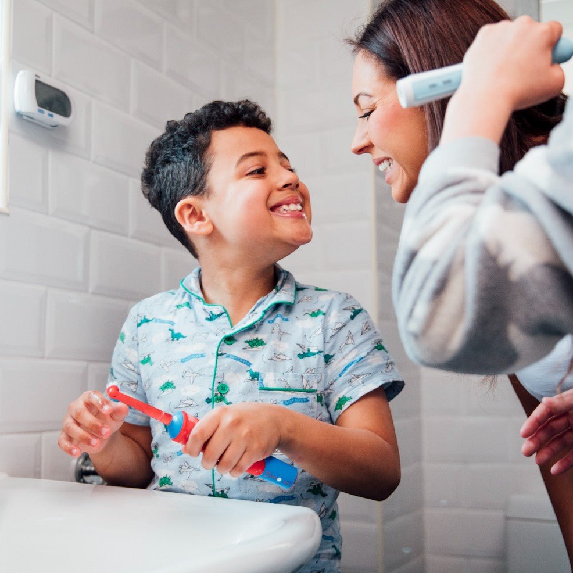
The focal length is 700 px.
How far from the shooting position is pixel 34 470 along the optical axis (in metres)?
1.11

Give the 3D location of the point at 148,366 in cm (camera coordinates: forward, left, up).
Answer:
(119, 24, -14)

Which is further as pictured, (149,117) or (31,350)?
(149,117)

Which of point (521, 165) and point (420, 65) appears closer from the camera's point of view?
point (521, 165)

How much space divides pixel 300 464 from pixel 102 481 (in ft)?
1.40

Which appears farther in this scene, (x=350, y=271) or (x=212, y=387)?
(x=350, y=271)

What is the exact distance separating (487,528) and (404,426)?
0.34 m

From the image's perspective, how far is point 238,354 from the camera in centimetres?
114

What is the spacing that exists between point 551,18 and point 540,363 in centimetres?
121

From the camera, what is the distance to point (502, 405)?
1.80 meters

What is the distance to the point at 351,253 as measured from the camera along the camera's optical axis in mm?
1738

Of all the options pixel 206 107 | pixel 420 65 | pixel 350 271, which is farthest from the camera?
pixel 350 271

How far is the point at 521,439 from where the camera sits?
1.76 m

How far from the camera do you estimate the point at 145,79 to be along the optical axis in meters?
1.43

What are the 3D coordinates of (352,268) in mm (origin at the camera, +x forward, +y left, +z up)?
(1733, -164, 44)

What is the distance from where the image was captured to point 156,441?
1152 mm

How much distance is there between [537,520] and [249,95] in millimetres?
1224

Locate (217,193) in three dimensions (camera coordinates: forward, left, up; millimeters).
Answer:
(1263, 125, 169)

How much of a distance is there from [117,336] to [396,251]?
0.84 m

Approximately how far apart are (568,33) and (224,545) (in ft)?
5.51

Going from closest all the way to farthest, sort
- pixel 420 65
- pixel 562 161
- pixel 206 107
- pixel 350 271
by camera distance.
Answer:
pixel 562 161 → pixel 420 65 → pixel 206 107 → pixel 350 271

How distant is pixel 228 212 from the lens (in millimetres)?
1235

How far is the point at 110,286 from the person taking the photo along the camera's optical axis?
1.30 m
